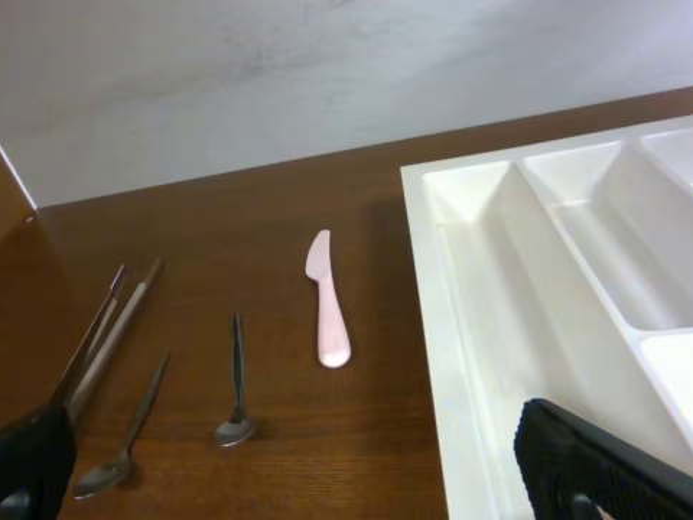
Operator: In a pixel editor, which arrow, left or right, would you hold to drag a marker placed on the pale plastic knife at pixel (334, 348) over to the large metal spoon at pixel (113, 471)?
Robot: left
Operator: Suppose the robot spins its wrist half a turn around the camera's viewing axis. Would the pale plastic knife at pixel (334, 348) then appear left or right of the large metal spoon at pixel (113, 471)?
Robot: left
